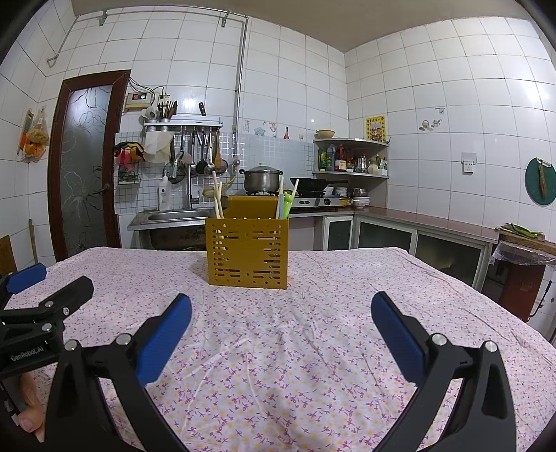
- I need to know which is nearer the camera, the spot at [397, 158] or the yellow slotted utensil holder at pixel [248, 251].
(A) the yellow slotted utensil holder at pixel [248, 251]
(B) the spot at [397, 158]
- A
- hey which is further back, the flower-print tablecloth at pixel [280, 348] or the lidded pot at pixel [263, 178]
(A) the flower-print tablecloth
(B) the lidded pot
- B
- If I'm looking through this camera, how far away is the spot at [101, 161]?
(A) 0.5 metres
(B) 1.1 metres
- B
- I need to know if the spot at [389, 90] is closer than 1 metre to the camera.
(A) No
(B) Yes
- A
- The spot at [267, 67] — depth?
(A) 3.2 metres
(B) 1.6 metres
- B
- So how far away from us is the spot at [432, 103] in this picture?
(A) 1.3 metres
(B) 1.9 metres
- A
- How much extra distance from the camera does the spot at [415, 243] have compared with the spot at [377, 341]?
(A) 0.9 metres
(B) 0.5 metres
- A
